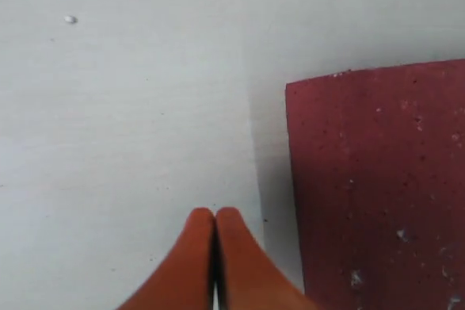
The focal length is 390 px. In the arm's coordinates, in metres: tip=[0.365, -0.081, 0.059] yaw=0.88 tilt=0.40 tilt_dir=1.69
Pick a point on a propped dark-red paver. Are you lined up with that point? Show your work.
Propped dark-red paver: at (378, 135)
Going straight down, the gripper lands at: (174, 194)
Error right in the image ≈ 0.069 m
Error up in the image ≈ 0.030 m
Image right, in the arm's axes = (cos(yaw), sin(yaw)) = (cos(0.88), sin(0.88)) = (0.637, 0.771)
Image up, in the arm's axes = (-sin(yaw), cos(yaw)) = (-0.771, 0.637)
Move = error right * image right + error up * image up = 0.069 * (0.637, 0.771) + 0.030 * (-0.771, 0.637) = (0.021, 0.072) m
Target = tip + move = (0.365, -0.081) + (0.021, 0.072) = (0.386, -0.009) m
Length of the move = sqrt(0.021^2 + 0.072^2) = 0.075 m
Lined up (within 0.02 m)? 0.075 >= 0.02, so no
